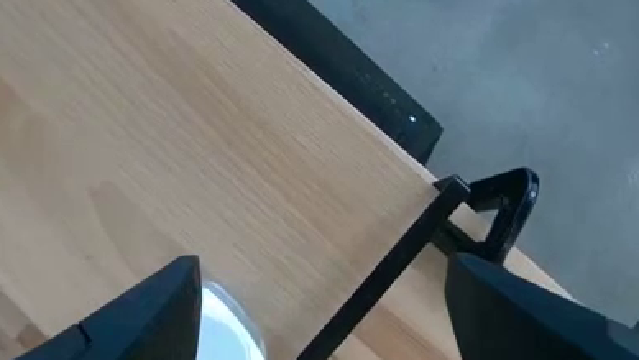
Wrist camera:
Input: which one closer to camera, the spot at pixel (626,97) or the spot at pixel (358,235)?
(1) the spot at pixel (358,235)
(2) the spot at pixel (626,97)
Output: 1
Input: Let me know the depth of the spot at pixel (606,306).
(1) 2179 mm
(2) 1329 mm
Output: 2
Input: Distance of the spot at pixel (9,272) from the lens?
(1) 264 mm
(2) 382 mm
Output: 1
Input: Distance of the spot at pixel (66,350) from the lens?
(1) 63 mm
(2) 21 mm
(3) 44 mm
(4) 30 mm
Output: 1
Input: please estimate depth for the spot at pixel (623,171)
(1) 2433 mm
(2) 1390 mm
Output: 2
